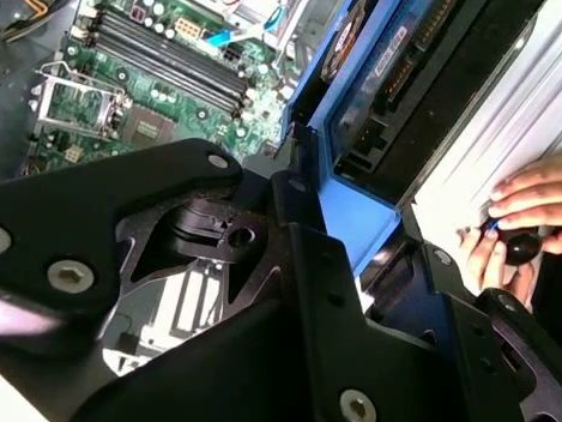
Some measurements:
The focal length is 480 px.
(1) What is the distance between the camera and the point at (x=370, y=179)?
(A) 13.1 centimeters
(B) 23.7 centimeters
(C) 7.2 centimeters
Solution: A
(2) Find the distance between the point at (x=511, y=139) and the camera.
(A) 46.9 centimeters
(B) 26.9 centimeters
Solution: A
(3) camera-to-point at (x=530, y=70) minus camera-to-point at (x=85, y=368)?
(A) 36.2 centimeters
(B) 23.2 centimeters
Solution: A
